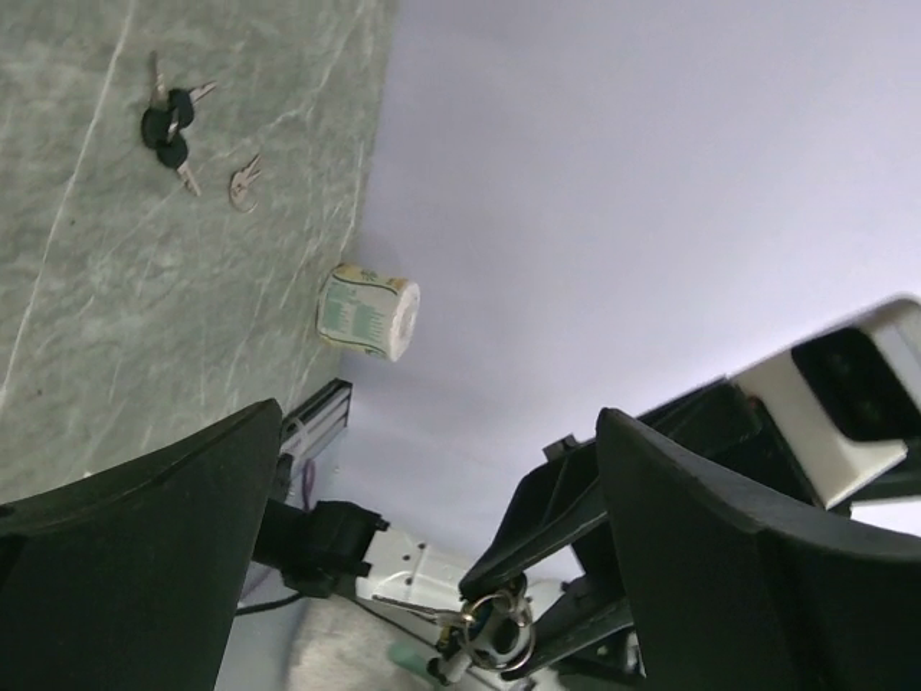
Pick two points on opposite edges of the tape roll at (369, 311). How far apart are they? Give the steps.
Actual span ≈ 9.0 cm
Edges: (357, 350), (376, 274)
Apparent span = √((376 - 357)² + (350 - 274)²) = 78 px
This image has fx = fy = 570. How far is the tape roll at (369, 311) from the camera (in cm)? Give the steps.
Depth = focal length × actual span / apparent span = 570 × 9.0 / 78 = 65.8 cm
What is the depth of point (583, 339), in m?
0.752
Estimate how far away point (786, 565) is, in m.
0.063
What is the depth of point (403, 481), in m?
0.870
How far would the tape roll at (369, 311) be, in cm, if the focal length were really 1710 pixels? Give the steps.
Depth = focal length × actual span / apparent span = 1710 × 9.0 / 78 = 197.3 cm
